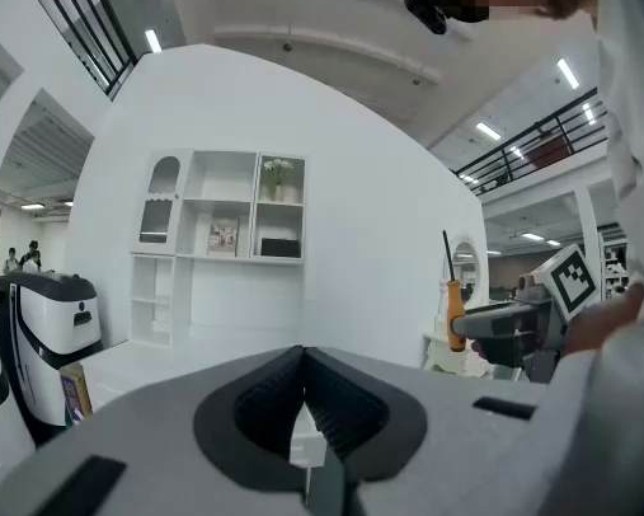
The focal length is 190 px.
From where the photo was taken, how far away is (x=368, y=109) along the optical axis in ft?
5.120

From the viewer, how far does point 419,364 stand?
1.389 meters

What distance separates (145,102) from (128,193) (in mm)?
991

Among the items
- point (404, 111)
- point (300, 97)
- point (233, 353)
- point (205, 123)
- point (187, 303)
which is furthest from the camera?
point (404, 111)

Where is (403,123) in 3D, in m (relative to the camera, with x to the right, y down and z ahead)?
(1.790, -2.816, 3.479)

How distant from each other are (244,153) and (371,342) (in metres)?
1.485

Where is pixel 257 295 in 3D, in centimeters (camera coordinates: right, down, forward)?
(-40.2, 23.8, 114.2)

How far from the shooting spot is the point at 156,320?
0.937 metres

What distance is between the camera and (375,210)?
141.4cm

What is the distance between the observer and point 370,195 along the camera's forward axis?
1.418 metres

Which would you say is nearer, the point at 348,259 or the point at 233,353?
the point at 233,353

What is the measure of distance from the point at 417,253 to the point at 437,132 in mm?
4033

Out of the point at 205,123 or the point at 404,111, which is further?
the point at 404,111

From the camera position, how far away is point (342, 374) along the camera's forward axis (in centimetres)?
7.2

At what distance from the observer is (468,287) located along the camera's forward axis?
1.632 m

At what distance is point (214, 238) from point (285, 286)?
0.533 meters

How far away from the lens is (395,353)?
1.334 meters

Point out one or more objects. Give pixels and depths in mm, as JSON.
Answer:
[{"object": "screwdriver", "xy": [455, 308], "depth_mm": 236}]
